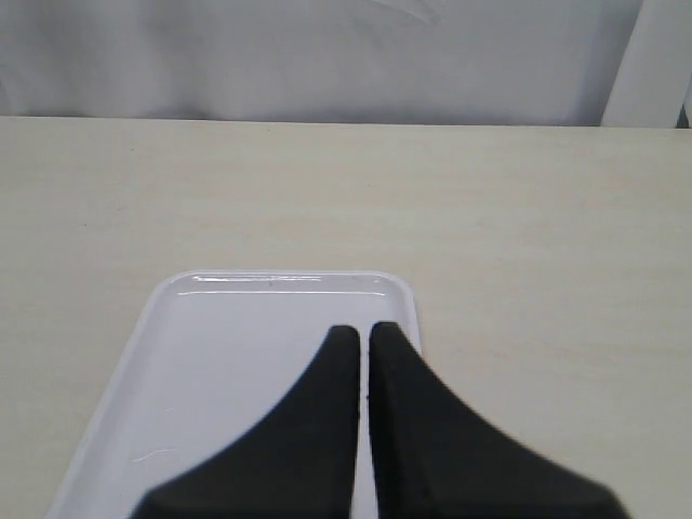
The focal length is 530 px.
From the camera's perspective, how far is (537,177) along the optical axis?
1.929 ft

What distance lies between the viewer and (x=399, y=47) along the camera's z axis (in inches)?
25.45

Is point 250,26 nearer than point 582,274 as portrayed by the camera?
No

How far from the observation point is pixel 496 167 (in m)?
0.609

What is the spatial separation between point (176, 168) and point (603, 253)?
1.470 feet

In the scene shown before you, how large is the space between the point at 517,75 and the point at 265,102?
318 millimetres

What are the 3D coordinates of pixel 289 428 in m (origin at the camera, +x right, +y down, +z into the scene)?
(-0.008, 0.026, 0.073)

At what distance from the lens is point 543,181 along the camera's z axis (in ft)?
1.914

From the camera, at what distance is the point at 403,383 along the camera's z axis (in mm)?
87

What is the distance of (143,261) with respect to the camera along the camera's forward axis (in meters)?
0.465

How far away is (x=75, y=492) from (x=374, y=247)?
288 mm

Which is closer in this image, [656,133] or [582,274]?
[582,274]

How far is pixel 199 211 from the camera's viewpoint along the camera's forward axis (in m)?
0.529

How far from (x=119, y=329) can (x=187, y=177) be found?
0.230 metres

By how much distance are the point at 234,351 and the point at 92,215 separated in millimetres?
243

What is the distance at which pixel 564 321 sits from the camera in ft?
1.329

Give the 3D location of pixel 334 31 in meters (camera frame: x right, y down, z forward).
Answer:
(-0.012, -0.248, 0.639)

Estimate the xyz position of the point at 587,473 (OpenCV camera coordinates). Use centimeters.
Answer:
(13.8, 13.3, 30.5)

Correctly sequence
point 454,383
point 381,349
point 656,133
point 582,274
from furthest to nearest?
point 656,133, point 582,274, point 454,383, point 381,349

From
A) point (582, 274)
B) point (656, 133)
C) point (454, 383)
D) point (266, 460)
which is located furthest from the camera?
point (656, 133)

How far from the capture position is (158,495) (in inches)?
2.14

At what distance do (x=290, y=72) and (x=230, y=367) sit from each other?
422 millimetres

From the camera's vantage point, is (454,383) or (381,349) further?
(454,383)
